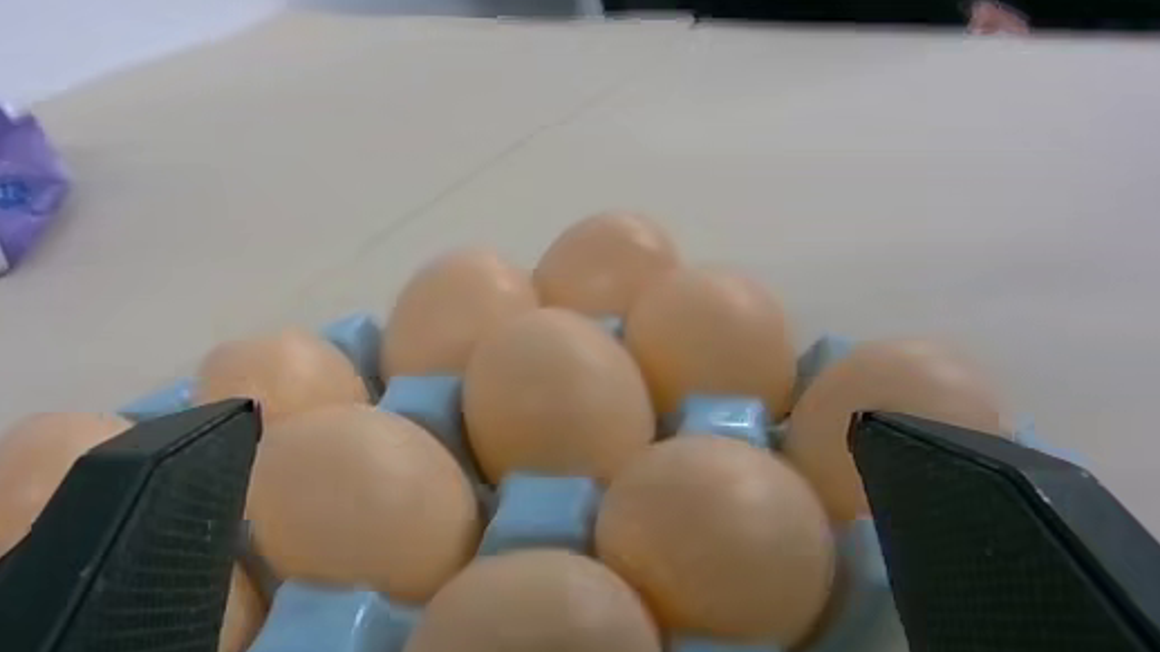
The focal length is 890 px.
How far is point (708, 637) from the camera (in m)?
0.146
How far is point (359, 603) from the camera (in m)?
0.151
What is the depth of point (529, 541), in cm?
16.3
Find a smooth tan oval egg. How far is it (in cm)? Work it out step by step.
Position in the image: (708, 523)
Edge pixels: (598, 517), (834, 555)
Size in the image = sqrt((834 - 598)^2 + (555 - 517)^2) = 239 px
Physical size ≈ 4.1 cm
Depth = focal length * physical size / size in the image = 890 * 4.1 / 239 = 15.3 cm
